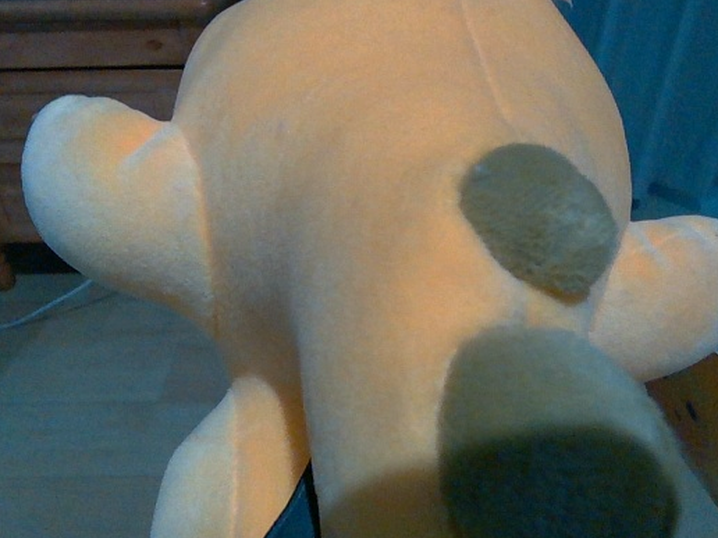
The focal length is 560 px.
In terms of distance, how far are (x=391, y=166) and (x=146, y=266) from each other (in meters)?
0.062

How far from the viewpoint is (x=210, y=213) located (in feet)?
0.326

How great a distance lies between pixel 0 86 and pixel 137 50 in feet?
0.789

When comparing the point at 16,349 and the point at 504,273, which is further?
the point at 16,349

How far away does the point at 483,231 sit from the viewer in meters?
0.062

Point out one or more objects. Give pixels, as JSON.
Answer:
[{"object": "plush toy", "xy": [373, 198]}]

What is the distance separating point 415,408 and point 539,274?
0.068 ft

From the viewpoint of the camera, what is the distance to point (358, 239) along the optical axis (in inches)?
2.60

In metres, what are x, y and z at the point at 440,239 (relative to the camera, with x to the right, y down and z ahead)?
(0.009, -0.003, 0.060)

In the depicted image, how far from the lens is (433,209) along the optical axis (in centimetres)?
6.2

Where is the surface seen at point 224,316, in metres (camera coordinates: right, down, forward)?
(-0.026, 0.009, 0.105)

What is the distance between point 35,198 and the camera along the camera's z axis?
4.27 inches

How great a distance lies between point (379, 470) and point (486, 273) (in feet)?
0.076

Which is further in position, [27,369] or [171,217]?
[27,369]

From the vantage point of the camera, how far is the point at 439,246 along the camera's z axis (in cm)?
6.0

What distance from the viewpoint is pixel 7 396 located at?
2.736 feet

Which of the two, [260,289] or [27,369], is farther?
[27,369]

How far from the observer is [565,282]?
0.063 metres
